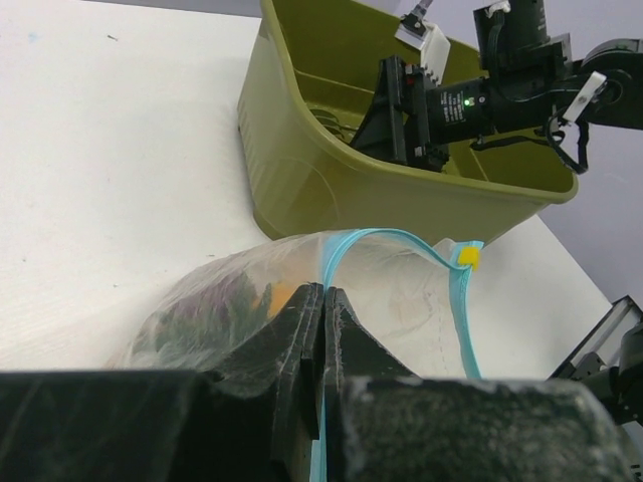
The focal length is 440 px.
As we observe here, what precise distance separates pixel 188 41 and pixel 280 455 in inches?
25.52

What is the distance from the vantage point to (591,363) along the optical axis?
0.579m

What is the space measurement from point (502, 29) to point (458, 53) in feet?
0.874

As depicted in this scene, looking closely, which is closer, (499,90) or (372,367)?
(372,367)

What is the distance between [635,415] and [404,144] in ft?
1.298

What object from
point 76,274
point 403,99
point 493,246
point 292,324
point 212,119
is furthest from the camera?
point 493,246

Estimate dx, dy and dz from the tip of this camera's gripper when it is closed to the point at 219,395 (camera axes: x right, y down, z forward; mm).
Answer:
(-11, -4, -108)

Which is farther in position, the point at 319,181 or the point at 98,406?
the point at 319,181

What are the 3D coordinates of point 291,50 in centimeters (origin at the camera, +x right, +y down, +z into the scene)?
(-3.7, -23.9, 55.1)

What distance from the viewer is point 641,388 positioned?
1.463ft

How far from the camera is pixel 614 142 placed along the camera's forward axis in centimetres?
69.9

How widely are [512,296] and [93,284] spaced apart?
519 millimetres

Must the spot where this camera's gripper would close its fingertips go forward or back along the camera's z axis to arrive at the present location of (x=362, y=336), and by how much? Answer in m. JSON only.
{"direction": "back", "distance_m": 0.053}

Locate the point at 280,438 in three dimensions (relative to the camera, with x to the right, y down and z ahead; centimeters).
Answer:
(-0.6, 2.8, 6.1)

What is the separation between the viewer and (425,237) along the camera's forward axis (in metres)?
0.473

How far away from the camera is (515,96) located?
0.376 meters

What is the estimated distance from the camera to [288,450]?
6.9 cm

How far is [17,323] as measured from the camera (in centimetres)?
32.9

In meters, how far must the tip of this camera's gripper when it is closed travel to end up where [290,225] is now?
0.290

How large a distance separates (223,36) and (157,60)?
13.1cm

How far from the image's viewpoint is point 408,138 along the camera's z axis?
16.58 inches

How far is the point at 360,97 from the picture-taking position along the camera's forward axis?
62.4cm

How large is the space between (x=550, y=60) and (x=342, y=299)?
0.338 metres

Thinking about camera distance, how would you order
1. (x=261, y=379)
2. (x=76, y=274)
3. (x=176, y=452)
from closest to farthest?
(x=176, y=452) → (x=261, y=379) → (x=76, y=274)

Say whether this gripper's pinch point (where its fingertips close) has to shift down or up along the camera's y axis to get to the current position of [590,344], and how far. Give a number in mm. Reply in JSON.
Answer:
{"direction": "down", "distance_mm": 134}

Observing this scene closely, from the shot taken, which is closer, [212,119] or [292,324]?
[292,324]

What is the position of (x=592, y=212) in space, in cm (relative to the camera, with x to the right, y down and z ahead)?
(47.9, -5.1, 74.7)
